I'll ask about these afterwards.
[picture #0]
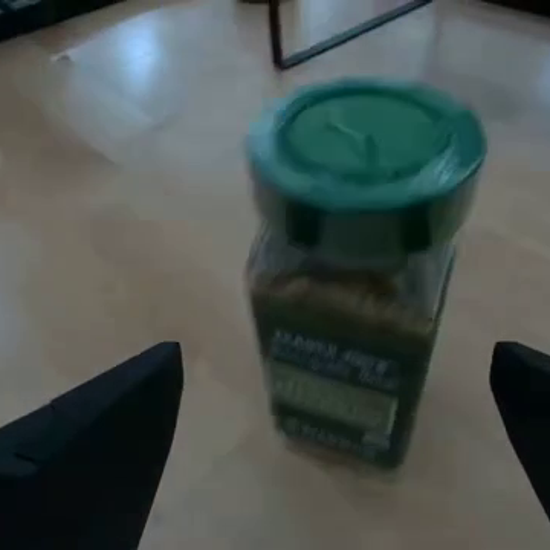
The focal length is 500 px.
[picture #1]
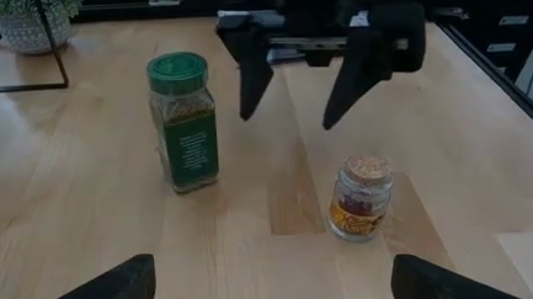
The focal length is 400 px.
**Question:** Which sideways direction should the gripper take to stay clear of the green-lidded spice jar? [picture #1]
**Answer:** right

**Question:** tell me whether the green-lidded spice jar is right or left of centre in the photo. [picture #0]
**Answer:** right

